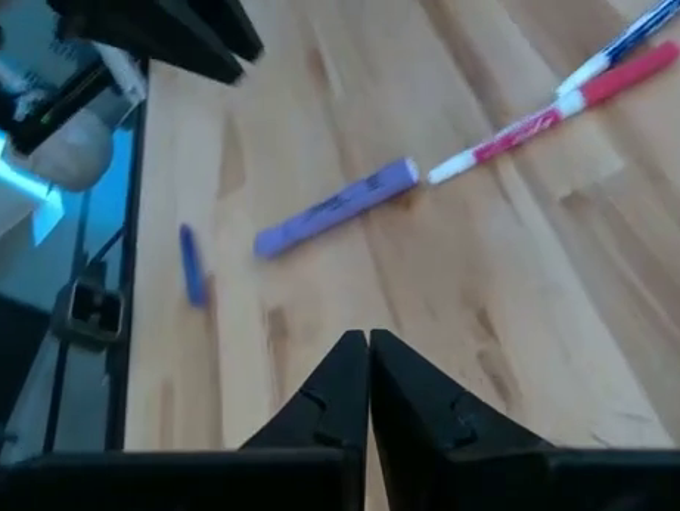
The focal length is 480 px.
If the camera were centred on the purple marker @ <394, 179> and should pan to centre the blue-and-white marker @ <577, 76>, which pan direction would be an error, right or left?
Left.

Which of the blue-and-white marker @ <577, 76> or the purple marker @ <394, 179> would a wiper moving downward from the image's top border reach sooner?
The blue-and-white marker.

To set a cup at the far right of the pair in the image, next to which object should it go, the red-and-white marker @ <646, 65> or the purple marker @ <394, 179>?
The red-and-white marker.

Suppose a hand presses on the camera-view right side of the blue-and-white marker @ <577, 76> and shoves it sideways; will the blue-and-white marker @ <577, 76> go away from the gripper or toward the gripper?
Toward the gripper.

